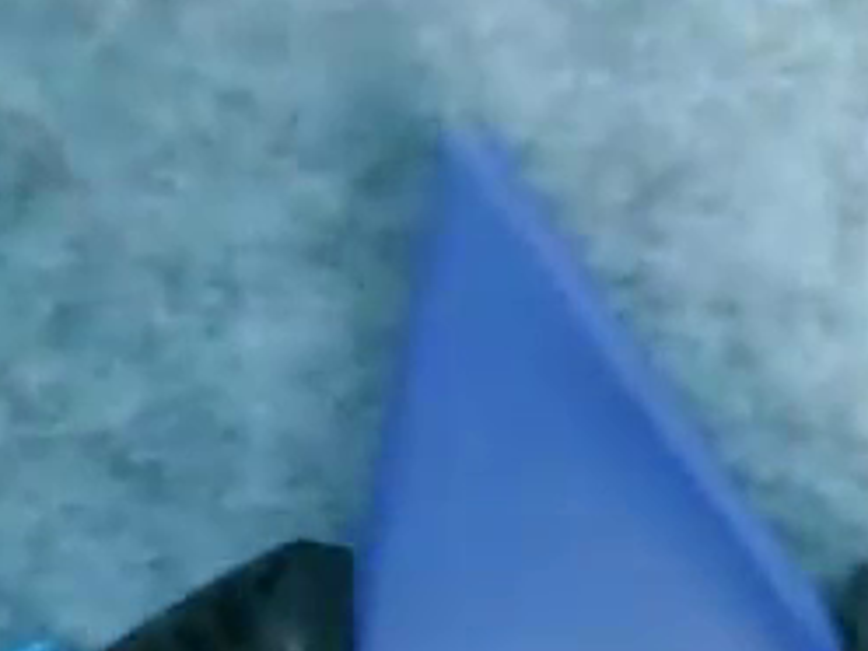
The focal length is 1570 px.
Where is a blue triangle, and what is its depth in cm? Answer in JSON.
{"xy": [533, 533], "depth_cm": 10.7}
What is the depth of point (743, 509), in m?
0.11
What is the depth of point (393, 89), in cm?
10.2
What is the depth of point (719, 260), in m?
0.11
